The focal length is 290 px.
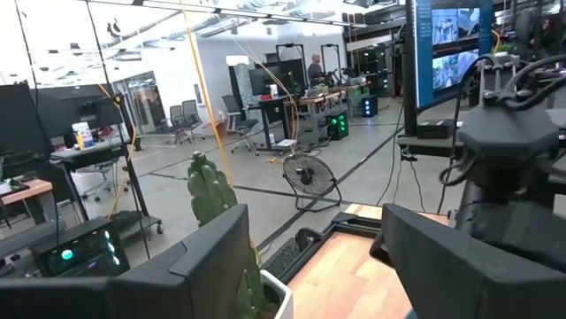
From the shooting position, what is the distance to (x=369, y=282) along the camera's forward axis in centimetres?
62.8

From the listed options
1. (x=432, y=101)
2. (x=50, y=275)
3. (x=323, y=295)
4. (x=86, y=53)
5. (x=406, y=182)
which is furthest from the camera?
(x=86, y=53)

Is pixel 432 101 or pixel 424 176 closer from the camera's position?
pixel 432 101

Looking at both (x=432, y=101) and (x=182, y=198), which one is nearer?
(x=432, y=101)

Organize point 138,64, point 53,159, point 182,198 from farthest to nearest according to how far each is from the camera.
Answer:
point 138,64 → point 182,198 → point 53,159

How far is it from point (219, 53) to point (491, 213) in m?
6.203

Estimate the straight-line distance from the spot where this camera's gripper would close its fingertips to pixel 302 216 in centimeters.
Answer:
280.2

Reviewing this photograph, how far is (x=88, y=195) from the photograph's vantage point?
369.2cm

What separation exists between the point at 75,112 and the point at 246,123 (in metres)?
3.480

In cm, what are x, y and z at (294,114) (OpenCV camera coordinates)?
(16.4, -88.5, 534.8)

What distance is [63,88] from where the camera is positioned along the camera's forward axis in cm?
215.9

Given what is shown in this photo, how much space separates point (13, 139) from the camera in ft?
6.366

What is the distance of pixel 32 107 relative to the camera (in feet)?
6.541

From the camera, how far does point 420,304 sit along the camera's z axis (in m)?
0.082

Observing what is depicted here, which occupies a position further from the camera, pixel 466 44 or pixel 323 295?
pixel 466 44

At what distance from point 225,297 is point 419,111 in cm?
112.5

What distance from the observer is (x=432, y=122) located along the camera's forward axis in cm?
111.3

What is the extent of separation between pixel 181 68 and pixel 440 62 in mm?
5631

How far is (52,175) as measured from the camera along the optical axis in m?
2.250

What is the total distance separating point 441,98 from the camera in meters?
1.147

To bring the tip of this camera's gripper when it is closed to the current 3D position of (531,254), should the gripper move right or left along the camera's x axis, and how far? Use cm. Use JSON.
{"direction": "right", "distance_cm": 16.1}

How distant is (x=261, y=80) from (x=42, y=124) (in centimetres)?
349.5

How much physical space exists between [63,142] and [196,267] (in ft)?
8.897

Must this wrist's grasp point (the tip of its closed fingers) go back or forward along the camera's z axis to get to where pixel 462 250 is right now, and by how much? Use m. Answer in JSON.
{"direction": "back", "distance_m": 0.043}

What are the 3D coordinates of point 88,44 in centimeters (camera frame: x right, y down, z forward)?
(-315.0, -188.4, 454.7)

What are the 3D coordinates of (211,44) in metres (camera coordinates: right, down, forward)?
(-1.475, -2.359, 5.733)

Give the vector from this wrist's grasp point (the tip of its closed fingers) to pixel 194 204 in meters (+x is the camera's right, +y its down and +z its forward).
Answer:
(-0.125, 0.033, 0.250)
